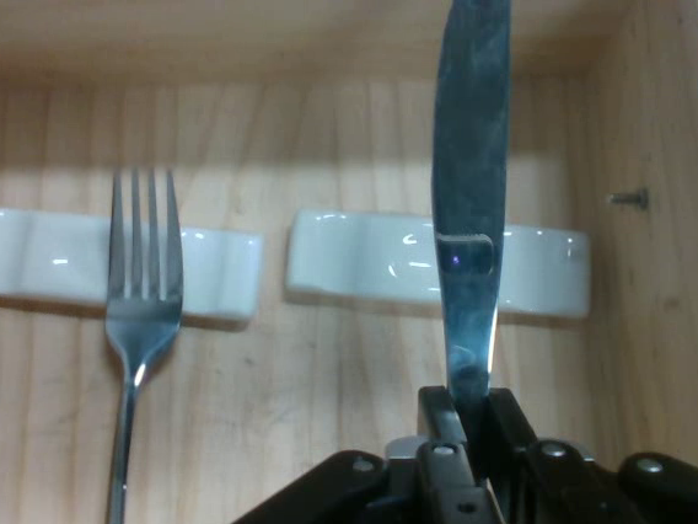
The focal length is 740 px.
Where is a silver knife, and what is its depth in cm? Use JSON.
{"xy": [472, 92], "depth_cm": 17.0}
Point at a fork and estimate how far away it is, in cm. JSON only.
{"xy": [141, 319], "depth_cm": 27.4}
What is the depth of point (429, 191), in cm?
30.0
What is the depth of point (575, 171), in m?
0.30
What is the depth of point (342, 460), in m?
0.14
